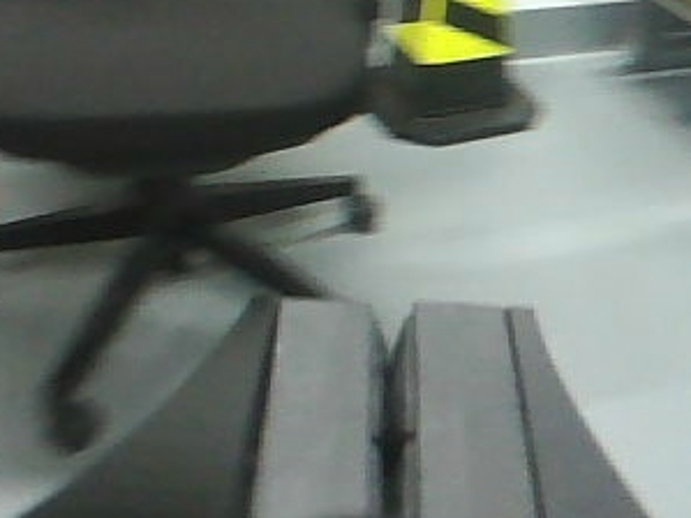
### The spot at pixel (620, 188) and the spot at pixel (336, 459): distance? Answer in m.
~1.95 m

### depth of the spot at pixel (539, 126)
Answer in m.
~2.21 m

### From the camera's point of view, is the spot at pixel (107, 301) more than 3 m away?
no

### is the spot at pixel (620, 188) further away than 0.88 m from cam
yes

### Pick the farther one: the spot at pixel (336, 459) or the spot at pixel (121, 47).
the spot at pixel (121, 47)

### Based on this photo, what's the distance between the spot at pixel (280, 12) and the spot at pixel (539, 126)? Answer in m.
~0.93 m

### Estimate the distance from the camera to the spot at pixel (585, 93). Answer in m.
~2.32 m

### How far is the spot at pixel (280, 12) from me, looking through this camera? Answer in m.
~1.40 m

